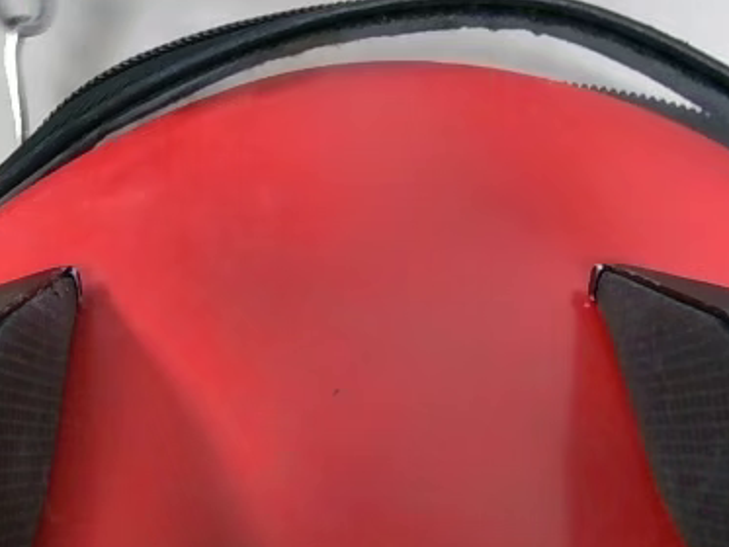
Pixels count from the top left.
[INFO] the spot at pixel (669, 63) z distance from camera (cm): 13.9
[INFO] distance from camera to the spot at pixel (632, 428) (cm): 9.8
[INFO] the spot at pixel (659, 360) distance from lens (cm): 9.1
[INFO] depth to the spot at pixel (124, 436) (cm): 9.0
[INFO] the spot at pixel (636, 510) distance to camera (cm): 9.2
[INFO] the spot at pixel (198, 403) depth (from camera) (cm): 9.3
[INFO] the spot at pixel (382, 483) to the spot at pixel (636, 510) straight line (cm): 2.8
